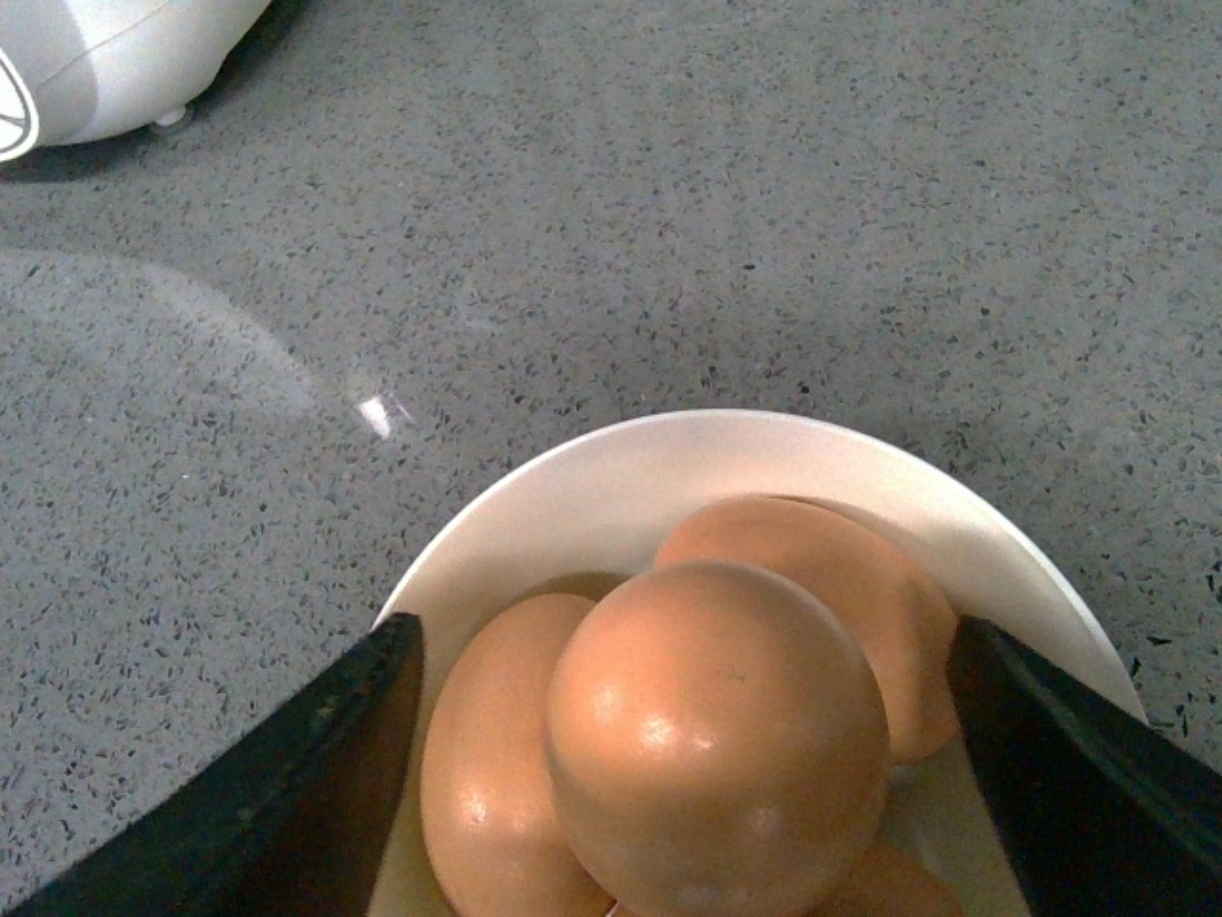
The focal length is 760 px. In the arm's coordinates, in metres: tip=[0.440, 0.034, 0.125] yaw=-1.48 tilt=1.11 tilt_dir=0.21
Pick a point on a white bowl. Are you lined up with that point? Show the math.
White bowl: at (583, 514)
Where the gripper would land if lowered vertically: (672, 638)
Error right in the picture ≈ -0.019 m
Error up in the picture ≈ 0.032 m
Picture right, in the arm's axes = (cos(yaw), sin(yaw)) = (cos(-1.48), sin(-1.48)) = (0.091, -0.996)
Picture up, in the arm's axes = (-sin(yaw), cos(yaw)) = (0.996, 0.091)
Move = error right · picture right + error up · picture up = -0.019 · (0.091, -0.996) + 0.032 · (0.996, 0.091) = (0.030, 0.022) m
New position = tip + move = (0.440, 0.034) + (0.030, 0.022) = (0.470, 0.056) m
Length of the move = √(0.030² + 0.022²) = 0.037 m
Lined up (within 0.02 m)? 0.037 ≥ 0.02, so no
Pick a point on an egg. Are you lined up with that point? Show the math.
Egg: at (715, 736)
Where the gripper would land if lowered vertically: (672, 638)
Error right in the picture ≈ 0.006 m
Error up in the picture ≈ -0.018 m
Picture right, in the arm's axes = (cos(yaw), sin(yaw)) = (cos(-1.48), sin(-1.48)) = (0.091, -0.996)
Picture up, in the arm's axes = (-sin(yaw), cos(yaw)) = (0.996, 0.091)
Move = error right · picture right + error up · picture up = 0.006 · (0.091, -0.996) + (-0.018) · (0.996, 0.091) = (-0.017, -0.008) m
New position = tip + move = (0.440, 0.034) + (-0.017, -0.008) = (0.423, 0.026) m
Length of the move = √((-0.017)² + (-0.008)²) = 0.019 m
Lined up (within 0.02 m)? 0.019 < 0.02, so yes
